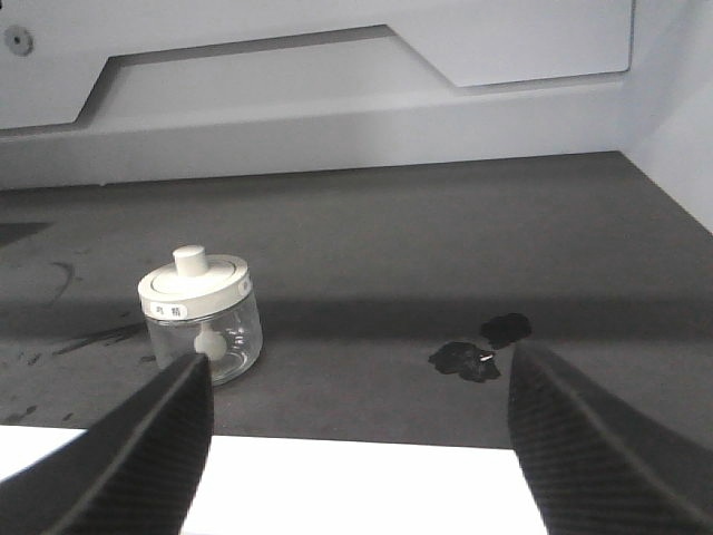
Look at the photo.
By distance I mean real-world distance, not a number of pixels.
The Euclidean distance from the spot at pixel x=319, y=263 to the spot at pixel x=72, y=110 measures 29.1 inches.
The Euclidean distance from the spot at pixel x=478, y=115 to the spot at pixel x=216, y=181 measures 19.8 inches.
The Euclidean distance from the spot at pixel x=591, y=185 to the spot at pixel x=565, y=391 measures 29.6 inches.
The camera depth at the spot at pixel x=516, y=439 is 4.5 inches.
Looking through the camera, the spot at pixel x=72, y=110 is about 42.5 inches away.
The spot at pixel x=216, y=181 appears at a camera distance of 41.8 inches.
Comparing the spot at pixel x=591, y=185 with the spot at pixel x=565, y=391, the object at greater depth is the spot at pixel x=591, y=185.
